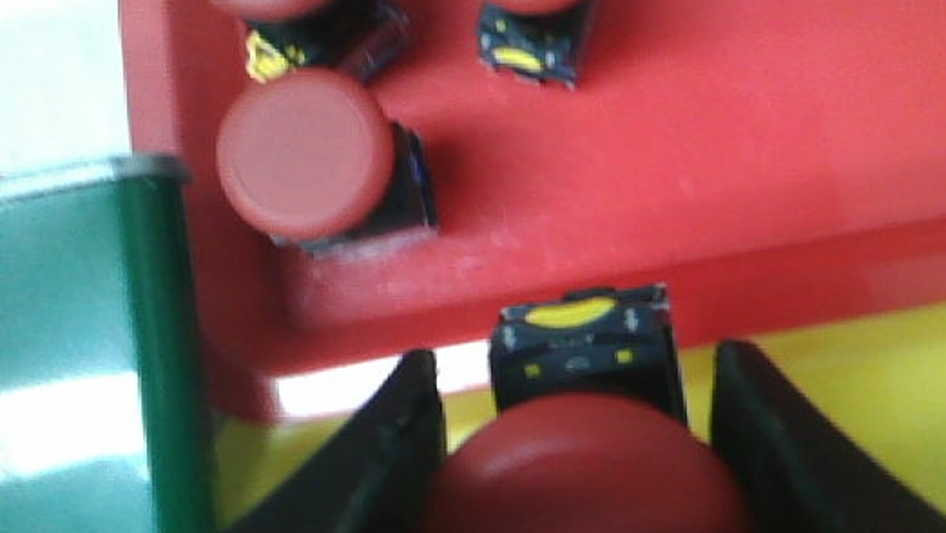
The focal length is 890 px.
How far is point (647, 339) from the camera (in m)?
0.106
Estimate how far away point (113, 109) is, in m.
0.279
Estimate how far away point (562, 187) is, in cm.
27.4
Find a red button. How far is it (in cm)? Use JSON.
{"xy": [303, 140], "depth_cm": 19.8}
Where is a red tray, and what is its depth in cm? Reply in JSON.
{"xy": [867, 93], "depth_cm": 28.1}
